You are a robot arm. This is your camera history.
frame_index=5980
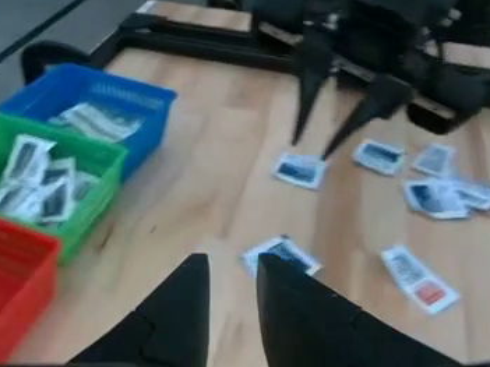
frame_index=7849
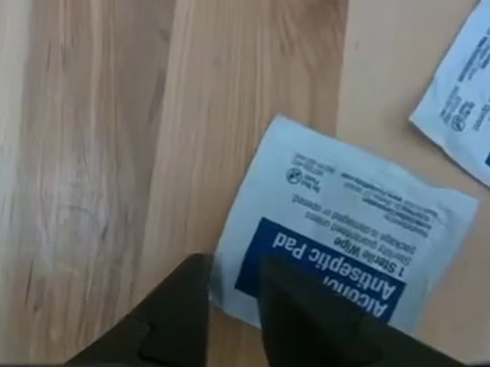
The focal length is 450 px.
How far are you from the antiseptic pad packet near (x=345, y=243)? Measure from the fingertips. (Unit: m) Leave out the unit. 0.027
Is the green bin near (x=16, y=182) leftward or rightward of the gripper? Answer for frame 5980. left
